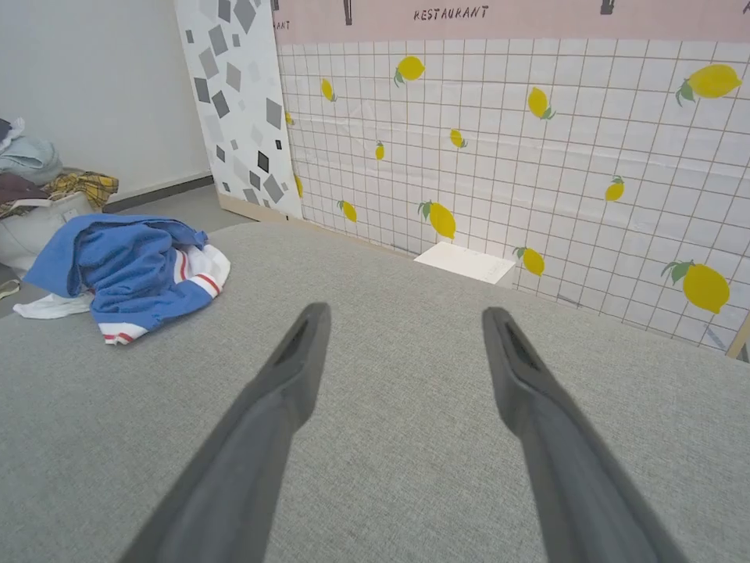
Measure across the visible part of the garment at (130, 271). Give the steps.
Actual size ≈ 13.4 cm
Edge pixels: (93, 320), (171, 219)
Size in the image = √((171 - 93)² + (320 - 219)²) = 128 px
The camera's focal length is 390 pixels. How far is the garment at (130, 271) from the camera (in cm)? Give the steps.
Depth = focal length · actual size / size in the image = 390 · 13.4 / 128 = 40.8 cm
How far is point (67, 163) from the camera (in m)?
1.525
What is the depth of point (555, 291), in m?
0.921
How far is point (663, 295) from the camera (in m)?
0.783
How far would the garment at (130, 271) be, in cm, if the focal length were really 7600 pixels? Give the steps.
Depth = focal length · actual size / size in the image = 7600 · 13.4 / 128 = 795.6 cm
